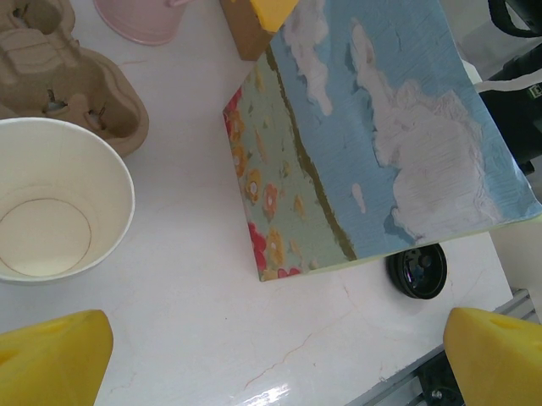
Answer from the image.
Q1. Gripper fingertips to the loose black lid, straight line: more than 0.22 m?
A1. yes

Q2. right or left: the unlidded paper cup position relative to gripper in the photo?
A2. left

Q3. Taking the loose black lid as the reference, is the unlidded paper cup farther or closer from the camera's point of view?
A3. closer

